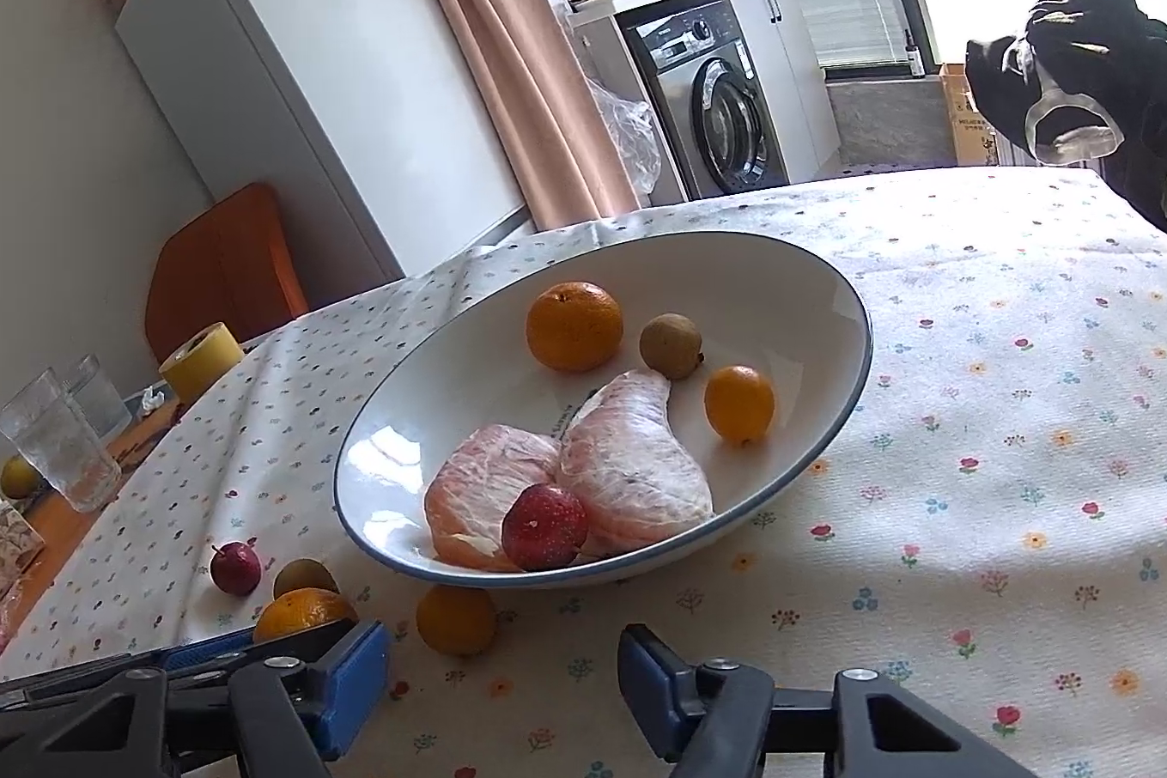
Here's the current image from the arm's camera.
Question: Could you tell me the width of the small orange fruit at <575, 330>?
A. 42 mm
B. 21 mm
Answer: A

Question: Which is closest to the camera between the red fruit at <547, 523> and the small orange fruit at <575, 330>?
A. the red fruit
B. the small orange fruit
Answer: A

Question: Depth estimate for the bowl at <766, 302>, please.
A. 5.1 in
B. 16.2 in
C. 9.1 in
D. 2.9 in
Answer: C

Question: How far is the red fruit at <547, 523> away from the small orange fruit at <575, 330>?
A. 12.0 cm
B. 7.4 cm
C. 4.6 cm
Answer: A

